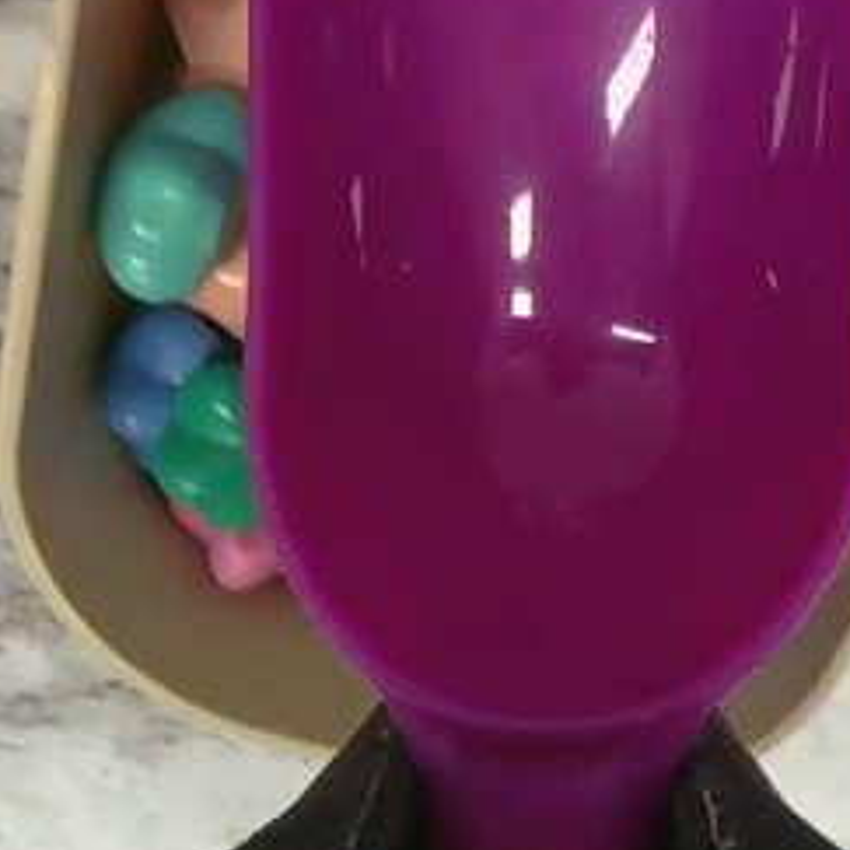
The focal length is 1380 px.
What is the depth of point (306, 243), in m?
0.12
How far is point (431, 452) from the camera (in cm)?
13.2
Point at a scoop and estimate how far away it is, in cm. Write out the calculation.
Location: (568, 50)
Edge pixels: (275, 533), (849, 541)
Size in the image = √((849 − 275)² + (541 − 533)²) = 574 px
Actual size ≈ 5.1 cm
Distance = focal length × actual size / size in the image = 1380 × 5.1 / 574 = 12.3 cm
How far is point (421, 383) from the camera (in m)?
0.13
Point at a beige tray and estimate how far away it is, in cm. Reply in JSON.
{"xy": [117, 571], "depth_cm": 17.2}
